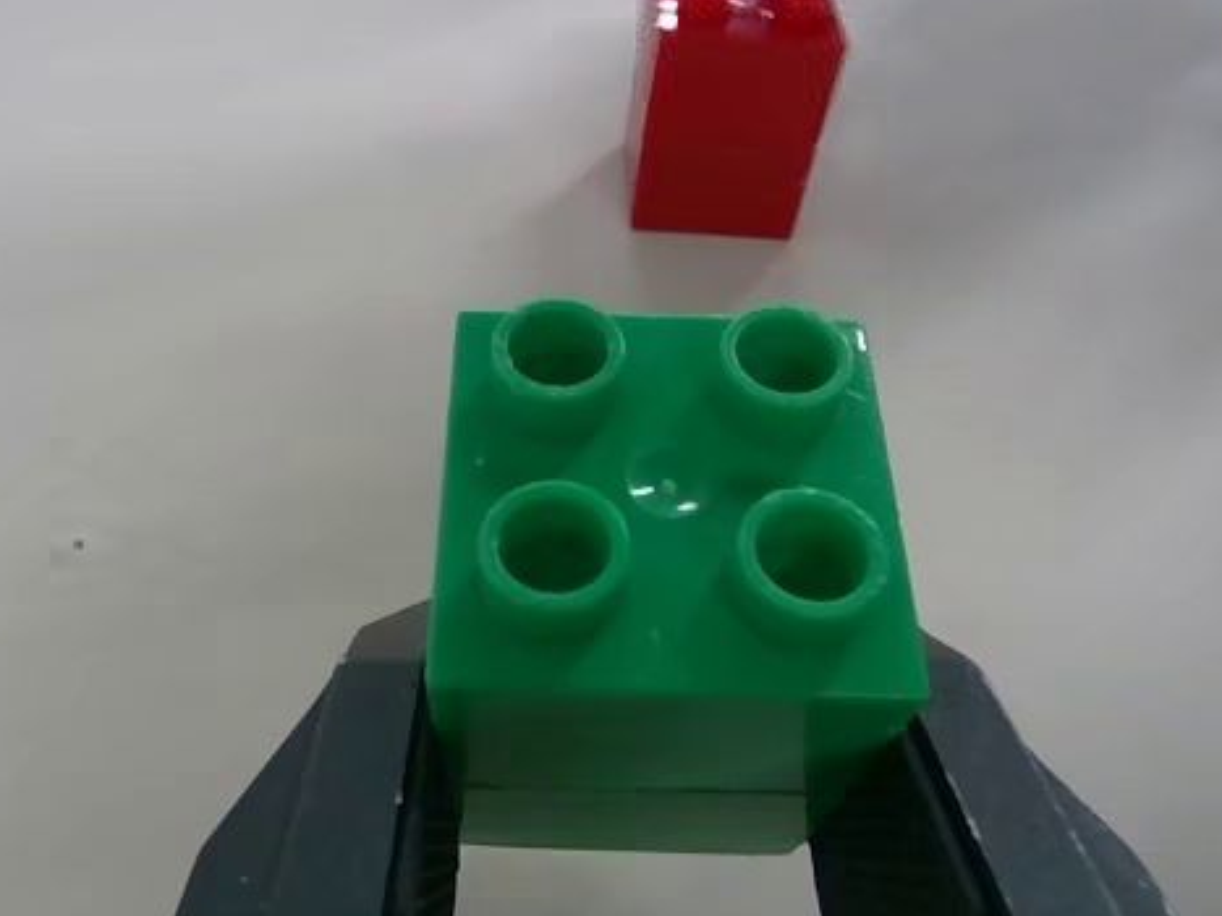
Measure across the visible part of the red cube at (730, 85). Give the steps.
Real span ≈ 3.4 cm
Opposite edges: (638, 79), (834, 93)
Span in pixels = sqrt((834 - 638)^2 + (93 - 79)^2) = 196 px
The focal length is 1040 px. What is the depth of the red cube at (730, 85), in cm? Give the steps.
Distance = focal length * real span / span in pixels = 1040 * 3.4 / 196 = 18.0 cm
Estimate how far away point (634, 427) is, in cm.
7.9
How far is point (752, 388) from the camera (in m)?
0.075
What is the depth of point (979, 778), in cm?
6.7
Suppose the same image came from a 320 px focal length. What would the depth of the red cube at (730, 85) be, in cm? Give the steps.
Distance = focal length * real span / span in pixels = 320 * 3.4 / 196 = 5.6 cm
